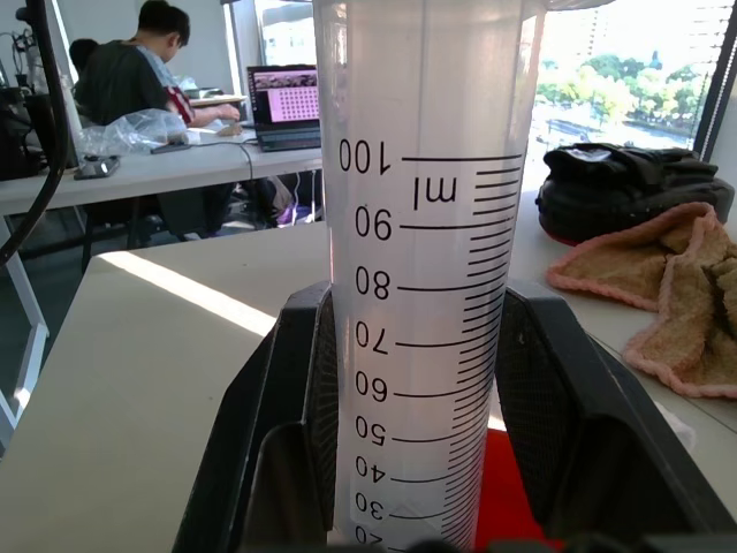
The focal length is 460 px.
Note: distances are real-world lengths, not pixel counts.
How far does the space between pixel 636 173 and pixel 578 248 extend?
99mm

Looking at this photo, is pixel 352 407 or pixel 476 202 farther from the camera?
pixel 352 407

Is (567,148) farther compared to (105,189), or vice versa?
(105,189)

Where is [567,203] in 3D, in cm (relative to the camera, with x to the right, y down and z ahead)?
(21.8, -7.8, 49.3)

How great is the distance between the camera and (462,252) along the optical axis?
0.072m

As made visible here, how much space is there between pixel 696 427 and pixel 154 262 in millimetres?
496

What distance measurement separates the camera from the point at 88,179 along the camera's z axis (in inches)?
41.39

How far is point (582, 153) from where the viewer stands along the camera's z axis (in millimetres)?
508

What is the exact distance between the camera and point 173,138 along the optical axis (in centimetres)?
136.4

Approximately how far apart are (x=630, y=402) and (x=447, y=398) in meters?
0.031

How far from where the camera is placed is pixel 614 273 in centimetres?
39.1

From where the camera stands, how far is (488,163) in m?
0.068

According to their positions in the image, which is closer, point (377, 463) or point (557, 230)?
point (377, 463)

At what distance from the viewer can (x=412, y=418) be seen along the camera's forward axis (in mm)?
85

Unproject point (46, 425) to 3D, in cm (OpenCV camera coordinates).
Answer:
(-19.9, 9.4, 28.0)

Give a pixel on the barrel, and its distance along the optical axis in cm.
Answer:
[422,289], 7.4 cm

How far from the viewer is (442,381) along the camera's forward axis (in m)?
0.081

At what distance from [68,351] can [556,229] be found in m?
0.486
